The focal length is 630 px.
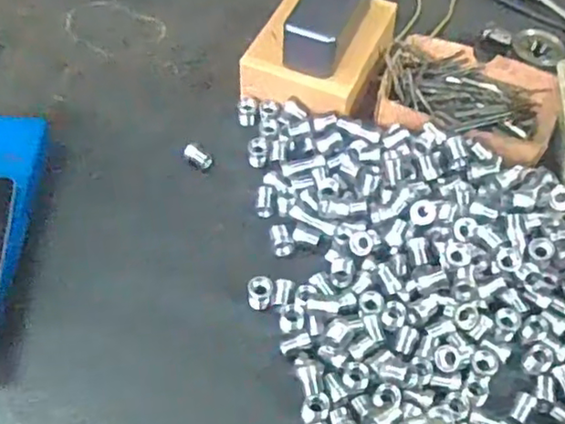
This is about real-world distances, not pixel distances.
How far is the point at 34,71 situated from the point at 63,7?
121mm

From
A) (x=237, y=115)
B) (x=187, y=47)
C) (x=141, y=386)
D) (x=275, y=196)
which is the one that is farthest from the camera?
(x=187, y=47)

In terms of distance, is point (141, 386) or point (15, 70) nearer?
point (141, 386)

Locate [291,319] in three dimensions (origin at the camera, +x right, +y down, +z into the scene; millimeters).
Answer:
(7, 87, 502)

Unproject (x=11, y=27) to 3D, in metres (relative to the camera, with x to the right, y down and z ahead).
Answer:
(-0.312, -0.210, 0.741)

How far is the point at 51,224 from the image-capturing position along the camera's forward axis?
1.822ft

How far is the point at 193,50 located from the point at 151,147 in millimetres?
164

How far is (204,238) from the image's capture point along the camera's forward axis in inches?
22.50

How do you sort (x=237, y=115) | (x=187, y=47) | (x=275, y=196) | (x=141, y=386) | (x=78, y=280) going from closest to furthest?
(x=141, y=386) → (x=78, y=280) → (x=275, y=196) → (x=237, y=115) → (x=187, y=47)

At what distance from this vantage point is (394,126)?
62.3cm

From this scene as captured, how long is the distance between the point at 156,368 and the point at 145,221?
14.5 centimetres

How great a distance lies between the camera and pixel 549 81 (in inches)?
25.77

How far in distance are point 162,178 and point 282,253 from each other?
0.14 m

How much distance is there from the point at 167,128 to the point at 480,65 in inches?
13.16

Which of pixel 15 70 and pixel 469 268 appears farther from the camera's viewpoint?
pixel 15 70

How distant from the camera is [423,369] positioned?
475 millimetres

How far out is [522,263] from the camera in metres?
0.53

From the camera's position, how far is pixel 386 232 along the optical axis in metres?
0.55

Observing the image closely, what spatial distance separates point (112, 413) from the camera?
46.4 centimetres

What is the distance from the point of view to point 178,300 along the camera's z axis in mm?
532

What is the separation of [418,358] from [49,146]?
15.30 inches

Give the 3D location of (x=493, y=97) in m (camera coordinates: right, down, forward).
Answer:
(0.222, -0.119, 0.666)

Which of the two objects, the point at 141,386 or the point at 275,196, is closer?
the point at 141,386
